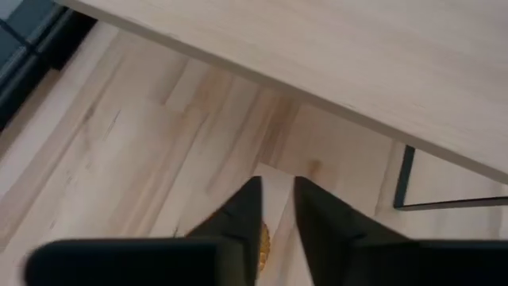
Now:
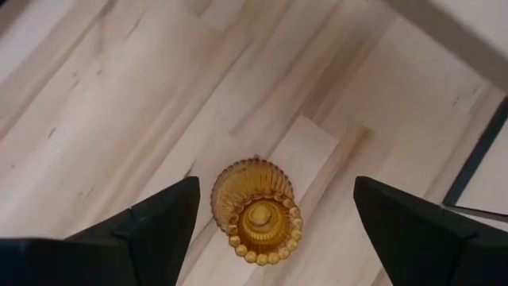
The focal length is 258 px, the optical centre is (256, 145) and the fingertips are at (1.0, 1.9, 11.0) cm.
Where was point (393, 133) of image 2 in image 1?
[337, 160]
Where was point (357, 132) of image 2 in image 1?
[308, 166]
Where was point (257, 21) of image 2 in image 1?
[209, 99]
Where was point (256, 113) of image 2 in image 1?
[223, 168]
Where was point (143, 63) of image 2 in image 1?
[124, 151]
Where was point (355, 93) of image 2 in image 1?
[298, 136]
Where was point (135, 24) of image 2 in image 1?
[112, 121]
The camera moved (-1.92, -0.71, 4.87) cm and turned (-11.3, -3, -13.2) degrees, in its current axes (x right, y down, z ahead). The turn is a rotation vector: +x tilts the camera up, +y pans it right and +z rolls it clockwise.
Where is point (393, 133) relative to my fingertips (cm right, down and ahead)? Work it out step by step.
Match in image 1: (337, 160)
Lens distortion: small
Corrected for the turn = (337, 160) rotated by (11.3, 3, 13.2) degrees = (352, 129)
Disparity in x = 352 - 393 = -41 px
Pixels from centre = 352 - 256 = 96 px
Depth = (focal length * move right - pixels from centre * move ahead) / disparity = (258 * (-1.92) - 96 * 4.87) / (-41) = (-495.36 - 467.52) / (-41) = -962.88 / (-41) = 23.5 cm
Right of the camera = (x - centre x) * depth / focal length = (393 - 256) * 23.5 / 258 = 12.5 cm
Down from the camera = (y - centre y) * depth / focal length = (133 - 145) * 23.5 / 258 = -1.1 cm
From the fingertips = (right, down, depth) - fingertips = (12.5, -1.1, 23.5) - (1.0, 1.9, 11.0) = (11.5, -3.0, 12.5) cm
Would closing now pinch that exact spot? no
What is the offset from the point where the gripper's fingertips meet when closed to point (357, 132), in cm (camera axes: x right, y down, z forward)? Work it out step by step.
Match in image 1: (308, 166)
Lens distortion: small
Corrected for the turn = (308, 166) rotated by (11.3, 3, 13.2) degrees = (322, 128)
Disparity in x = 322 - 357 = -35 px
Pixels from centre = 322 - 256 = 66 px
Depth = (focal length * move right - pixels from centre * move ahead) / disparity = (258 * (-1.92) - 66 * 4.87) / (-35) = (-495.36 - 321.42) / (-35) = -816.78 / (-35) = 23.3 cm
Right of the camera = (x - centre x) * depth / focal length = (357 - 256) * 23.3 / 258 = 9.1 cm
Down from the camera = (y - centre y) * depth / focal length = (132 - 145) * 23.3 / 258 = -1.2 cm
From the fingertips = (right, down, depth) - fingertips = (9.1, -1.2, 23.3) - (1.0, 1.9, 11.0) = (8.1, -3.1, 12.3) cm
Would closing now pinch that exact spot? no
